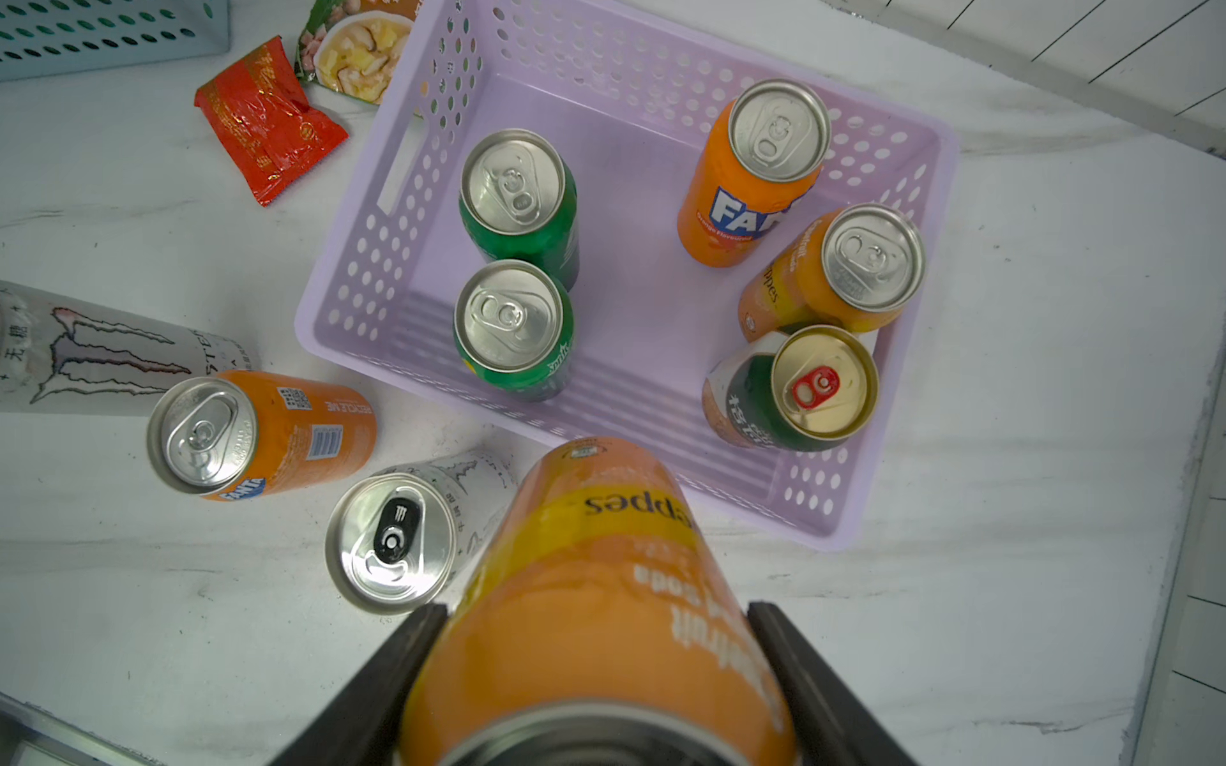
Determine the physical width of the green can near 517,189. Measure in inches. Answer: Maybe 2.4 in.
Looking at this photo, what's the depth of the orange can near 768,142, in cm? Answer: I'd estimate 22.9 cm.
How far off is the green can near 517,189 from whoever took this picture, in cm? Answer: 22.6 cm, roughly.
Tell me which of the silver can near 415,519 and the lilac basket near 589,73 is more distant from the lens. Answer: The lilac basket is more distant.
